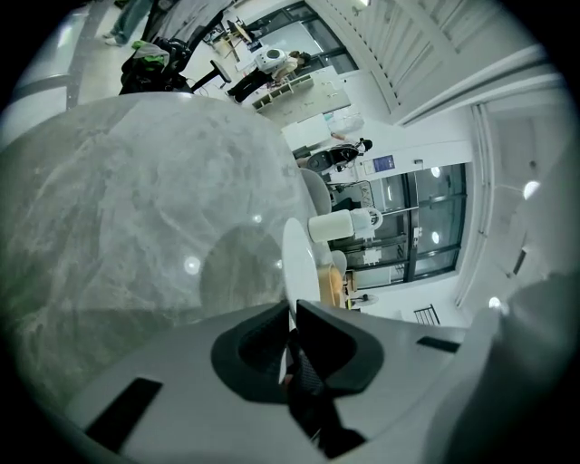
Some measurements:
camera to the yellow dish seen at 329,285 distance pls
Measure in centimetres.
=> I'd estimate 35.2 cm.
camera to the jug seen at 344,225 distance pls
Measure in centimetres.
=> I'd estimate 36.9 cm.
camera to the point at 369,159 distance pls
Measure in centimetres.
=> I'd estimate 236.8 cm.
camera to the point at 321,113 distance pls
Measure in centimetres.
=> I'd estimate 191.3 cm.
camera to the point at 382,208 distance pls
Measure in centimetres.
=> I'd estimate 290.7 cm.
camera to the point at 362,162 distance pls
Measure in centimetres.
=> I'd estimate 243.2 cm.
